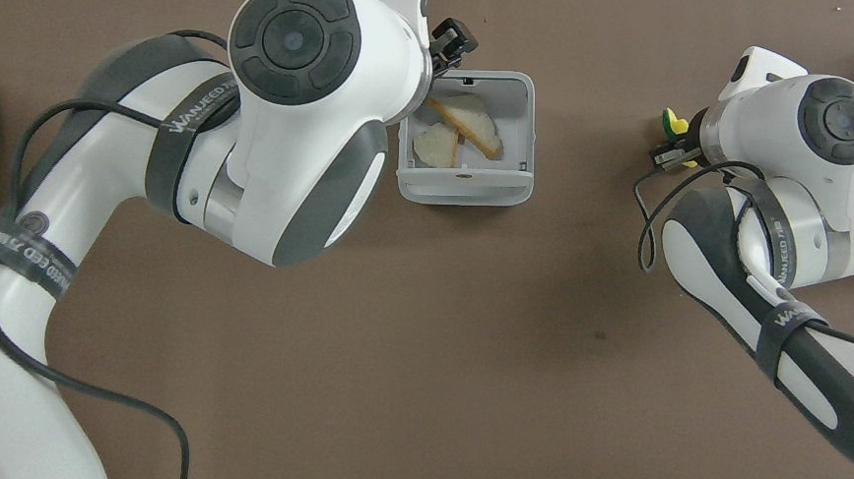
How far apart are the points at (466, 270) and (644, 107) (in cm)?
31.5
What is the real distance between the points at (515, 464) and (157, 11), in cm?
74.2
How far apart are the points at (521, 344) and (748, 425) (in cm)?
29.5
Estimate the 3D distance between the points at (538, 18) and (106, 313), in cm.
66.2
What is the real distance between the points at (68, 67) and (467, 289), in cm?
59.9
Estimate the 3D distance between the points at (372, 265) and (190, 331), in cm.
23.7
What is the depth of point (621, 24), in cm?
90.1
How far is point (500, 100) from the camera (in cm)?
88.5
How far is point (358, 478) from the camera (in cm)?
82.2
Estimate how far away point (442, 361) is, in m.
0.846
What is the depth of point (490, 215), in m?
0.867
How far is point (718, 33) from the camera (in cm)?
89.9
